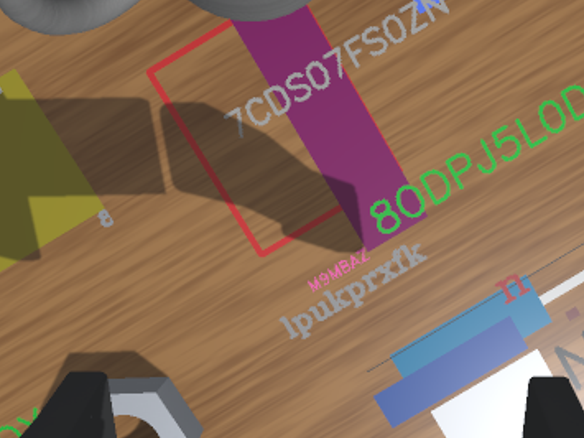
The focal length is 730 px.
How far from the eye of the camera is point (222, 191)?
0.823ft

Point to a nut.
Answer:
(175, 435)

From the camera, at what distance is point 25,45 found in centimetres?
25.1

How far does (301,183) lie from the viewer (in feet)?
0.82

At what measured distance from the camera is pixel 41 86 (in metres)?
0.25

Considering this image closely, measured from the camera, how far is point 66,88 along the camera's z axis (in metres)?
0.25

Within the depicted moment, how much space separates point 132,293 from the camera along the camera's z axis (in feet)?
0.83

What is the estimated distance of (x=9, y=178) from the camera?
253 mm
